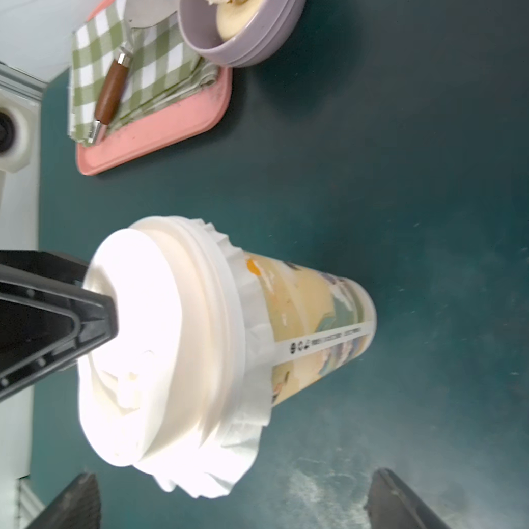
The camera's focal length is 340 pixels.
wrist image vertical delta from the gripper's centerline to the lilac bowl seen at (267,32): up by 14 cm
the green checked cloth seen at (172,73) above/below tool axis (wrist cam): up by 13 cm
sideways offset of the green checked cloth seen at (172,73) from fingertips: left by 6 cm
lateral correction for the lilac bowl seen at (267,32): right
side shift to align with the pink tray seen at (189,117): left by 4 cm
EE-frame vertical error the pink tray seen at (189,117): up by 9 cm
